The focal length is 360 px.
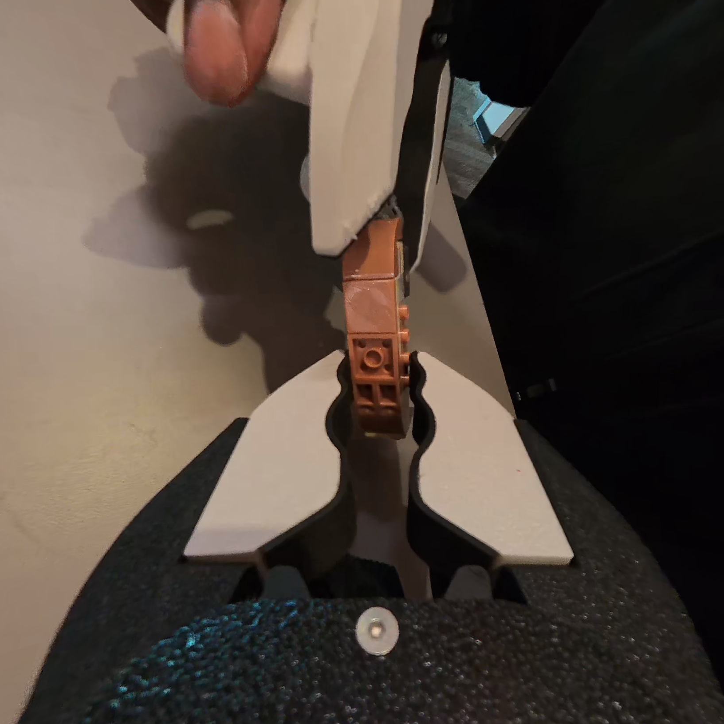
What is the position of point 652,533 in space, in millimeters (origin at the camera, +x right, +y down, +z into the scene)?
(159, 94, 180)

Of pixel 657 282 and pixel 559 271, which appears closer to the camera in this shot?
pixel 657 282

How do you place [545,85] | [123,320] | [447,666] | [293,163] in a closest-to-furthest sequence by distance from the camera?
1. [447,666]
2. [123,320]
3. [293,163]
4. [545,85]

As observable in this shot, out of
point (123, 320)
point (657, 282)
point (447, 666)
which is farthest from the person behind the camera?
point (657, 282)

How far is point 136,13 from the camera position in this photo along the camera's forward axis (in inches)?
7.96

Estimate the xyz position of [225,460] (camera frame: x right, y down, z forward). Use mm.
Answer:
(-31, 23, 81)

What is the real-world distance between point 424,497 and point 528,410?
192mm

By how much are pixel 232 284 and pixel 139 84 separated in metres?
0.108

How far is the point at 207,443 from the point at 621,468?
0.215 m

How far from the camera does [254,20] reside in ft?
0.263

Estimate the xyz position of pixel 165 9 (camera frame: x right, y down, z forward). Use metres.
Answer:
(-0.062, -0.112, 0.127)

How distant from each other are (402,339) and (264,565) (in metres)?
0.078

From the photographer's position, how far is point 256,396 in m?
0.156

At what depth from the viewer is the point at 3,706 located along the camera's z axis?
0.308 feet

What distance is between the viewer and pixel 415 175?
14.1 centimetres

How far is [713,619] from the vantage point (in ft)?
0.515

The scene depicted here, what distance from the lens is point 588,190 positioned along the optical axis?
22.0cm

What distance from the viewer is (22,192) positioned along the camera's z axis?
0.146 metres

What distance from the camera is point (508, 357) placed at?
0.250 metres

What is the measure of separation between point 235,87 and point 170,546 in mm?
96

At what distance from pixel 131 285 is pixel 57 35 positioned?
4.85 inches

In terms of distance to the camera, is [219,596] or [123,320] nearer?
[219,596]
